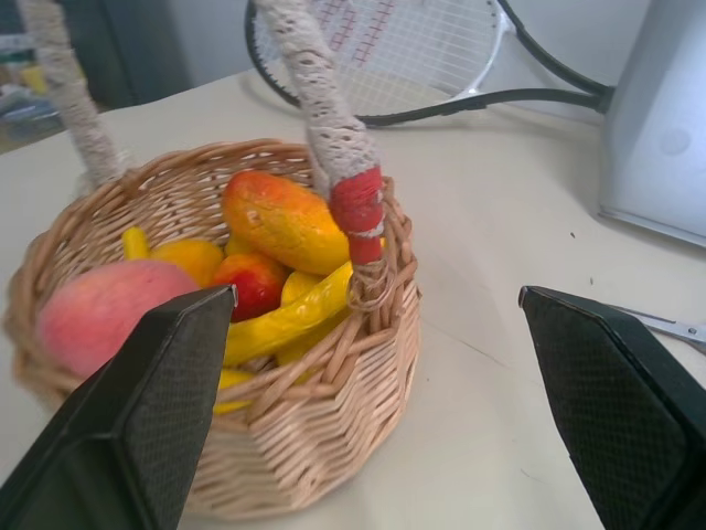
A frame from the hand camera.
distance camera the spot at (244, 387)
~0.144m.
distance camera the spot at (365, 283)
~0.149m.
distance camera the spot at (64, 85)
~0.213m.
